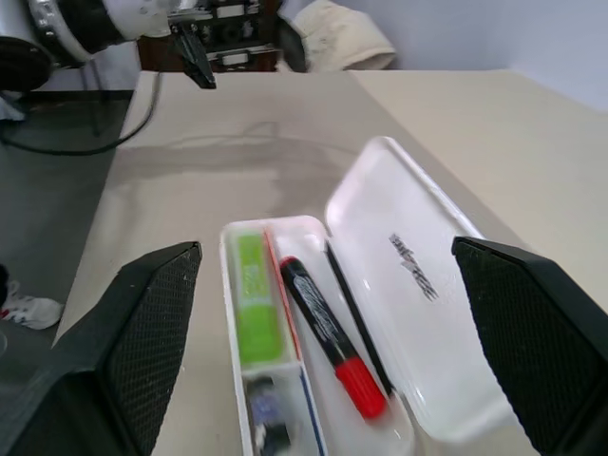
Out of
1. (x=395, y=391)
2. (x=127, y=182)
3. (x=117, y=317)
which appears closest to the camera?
(x=117, y=317)

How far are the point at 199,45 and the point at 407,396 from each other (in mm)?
276

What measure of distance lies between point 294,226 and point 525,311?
0.892 feet

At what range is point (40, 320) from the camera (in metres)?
0.954

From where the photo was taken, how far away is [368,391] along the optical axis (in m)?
0.220

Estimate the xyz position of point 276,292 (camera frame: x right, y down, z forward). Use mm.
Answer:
(-17, 50, 285)

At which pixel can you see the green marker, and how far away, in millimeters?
(255, 300), 271 millimeters

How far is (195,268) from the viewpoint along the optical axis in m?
0.096

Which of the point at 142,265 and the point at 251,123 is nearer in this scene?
the point at 142,265

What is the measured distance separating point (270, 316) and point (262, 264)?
0.161 feet

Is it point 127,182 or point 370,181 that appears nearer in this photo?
point 370,181

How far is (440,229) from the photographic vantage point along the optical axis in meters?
0.221

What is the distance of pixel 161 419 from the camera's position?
72 mm

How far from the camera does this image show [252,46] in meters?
0.290

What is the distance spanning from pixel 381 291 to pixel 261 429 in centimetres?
11.8

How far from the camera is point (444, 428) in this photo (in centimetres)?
19.7

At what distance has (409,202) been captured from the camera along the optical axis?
0.799 feet

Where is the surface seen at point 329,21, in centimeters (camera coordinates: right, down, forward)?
(8.1, -54.6, 98.6)
